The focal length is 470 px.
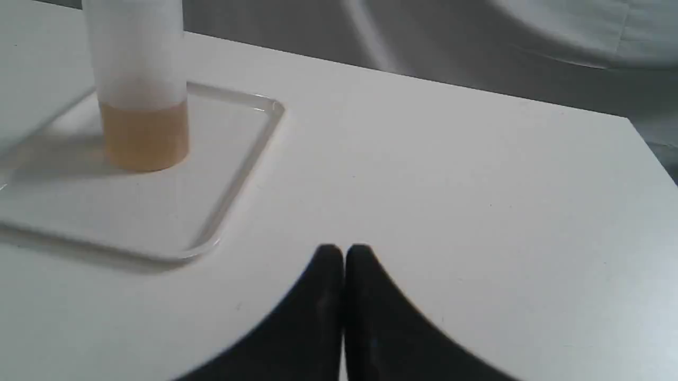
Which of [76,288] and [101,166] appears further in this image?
[101,166]

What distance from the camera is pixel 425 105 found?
58.8cm

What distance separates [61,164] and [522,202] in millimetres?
401

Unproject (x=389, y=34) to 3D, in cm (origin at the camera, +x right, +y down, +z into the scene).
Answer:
(9.8, -29.0, 94.9)

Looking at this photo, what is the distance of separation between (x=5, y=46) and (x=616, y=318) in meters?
0.661

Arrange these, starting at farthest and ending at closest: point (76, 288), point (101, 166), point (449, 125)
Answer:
point (449, 125) → point (101, 166) → point (76, 288)

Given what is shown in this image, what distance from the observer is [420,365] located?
0.220 feet

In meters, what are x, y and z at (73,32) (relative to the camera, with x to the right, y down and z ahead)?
(-0.336, -0.185, 0.602)

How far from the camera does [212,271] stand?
32.3 cm

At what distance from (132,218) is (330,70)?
36.1 centimetres

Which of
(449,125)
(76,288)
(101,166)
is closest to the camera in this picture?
(76,288)

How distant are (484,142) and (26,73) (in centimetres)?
49.7

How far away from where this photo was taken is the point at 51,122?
43.3cm

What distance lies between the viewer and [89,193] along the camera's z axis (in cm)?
36.7

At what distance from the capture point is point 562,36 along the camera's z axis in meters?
0.901

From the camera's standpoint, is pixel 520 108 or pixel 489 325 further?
pixel 520 108

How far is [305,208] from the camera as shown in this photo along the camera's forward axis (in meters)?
0.391

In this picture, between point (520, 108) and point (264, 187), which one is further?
point (520, 108)

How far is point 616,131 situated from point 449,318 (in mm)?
427

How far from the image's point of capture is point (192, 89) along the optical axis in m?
0.532

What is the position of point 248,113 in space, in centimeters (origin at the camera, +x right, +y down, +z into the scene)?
(-9.9, -7.1, 51.4)

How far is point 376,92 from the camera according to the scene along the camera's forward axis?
1.961 feet

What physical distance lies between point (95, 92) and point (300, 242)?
11.32 inches
